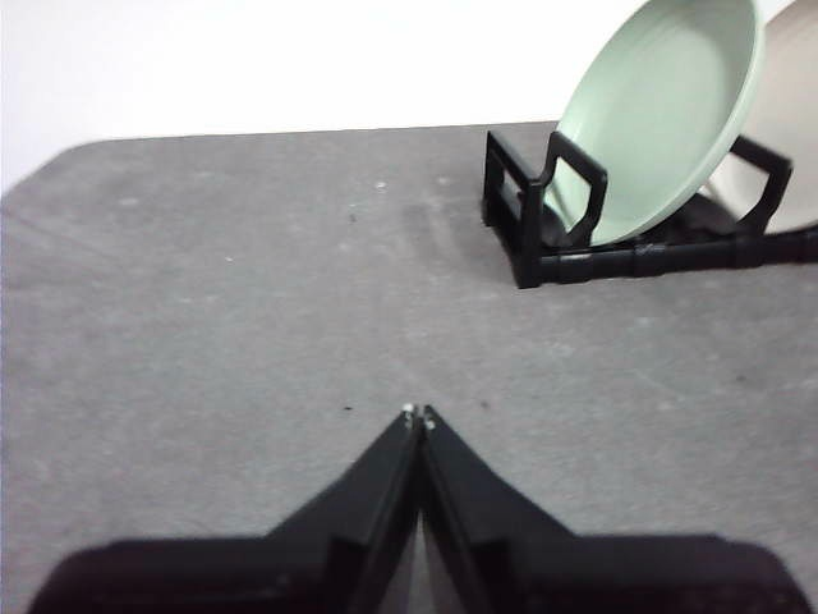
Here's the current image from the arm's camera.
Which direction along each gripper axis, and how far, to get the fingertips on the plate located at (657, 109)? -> right: 17.9cm; up: 5.8cm; forward: 34.8cm
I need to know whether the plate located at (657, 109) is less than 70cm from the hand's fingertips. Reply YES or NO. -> YES
